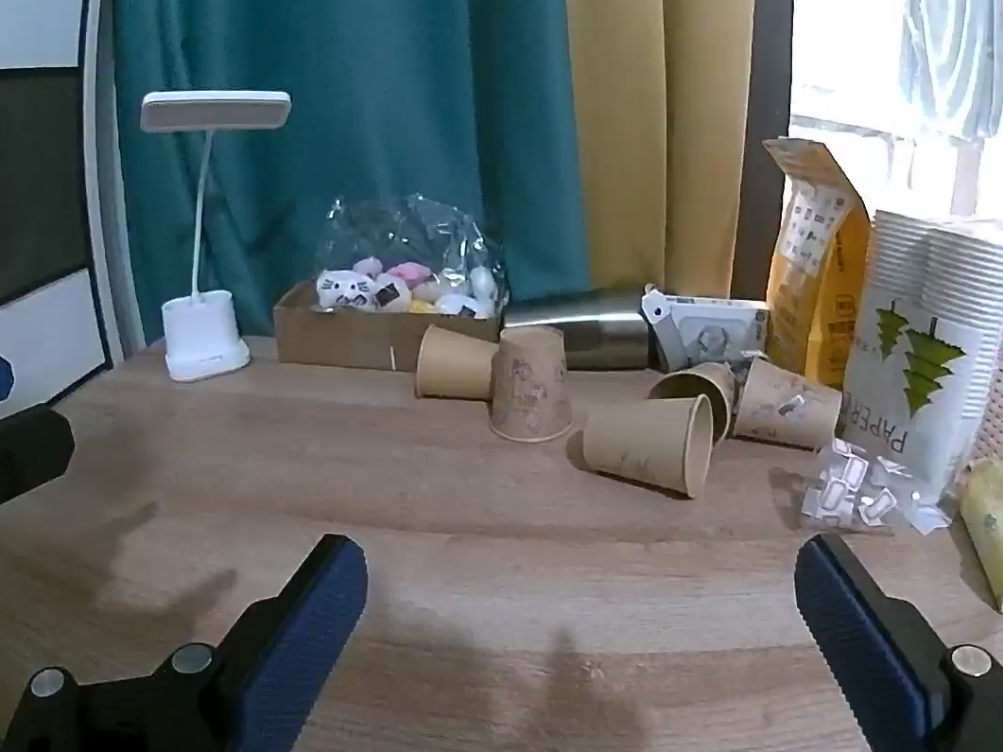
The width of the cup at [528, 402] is 6 cm.
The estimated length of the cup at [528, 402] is 10 cm.
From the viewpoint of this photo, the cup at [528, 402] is 48 cm away.
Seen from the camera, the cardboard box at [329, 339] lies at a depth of 60 cm.
